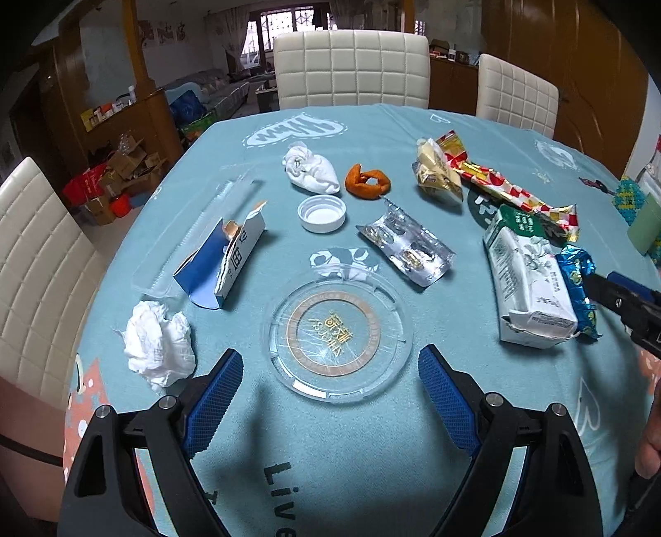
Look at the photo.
Q: What does the white cap at pixel (322, 213) measure across? Tell me briefly.
A: 4.1 centimeters, roughly.
Q: Depth of the white tissue at pixel (308, 170) from the viewer? Answer in a sentence.
A: It's 23.6 centimeters away.
Q: Checking: how far is the white cap at pixel (322, 213) from my camera right now? Answer in a sentence.
A: It's 21.4 centimeters away.
Q: How far is the white tissue at pixel (308, 170) from the white cap at pixel (322, 213)? Tell me briefly.
A: roughly 5.8 centimeters
